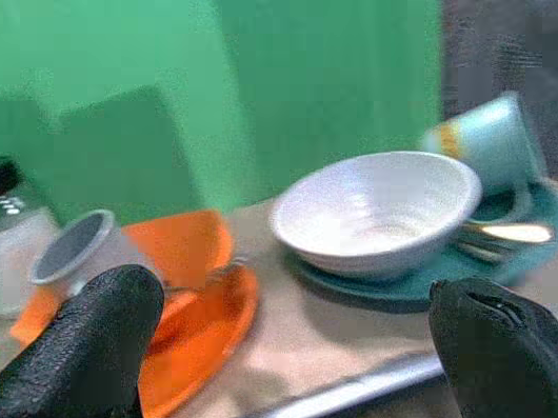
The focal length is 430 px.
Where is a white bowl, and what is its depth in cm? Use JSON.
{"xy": [369, 216], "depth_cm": 38.1}
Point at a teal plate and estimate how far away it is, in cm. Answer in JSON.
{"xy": [406, 294], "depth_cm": 31.6}
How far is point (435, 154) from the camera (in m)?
0.347
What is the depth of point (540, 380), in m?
0.064
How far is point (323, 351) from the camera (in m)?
0.309
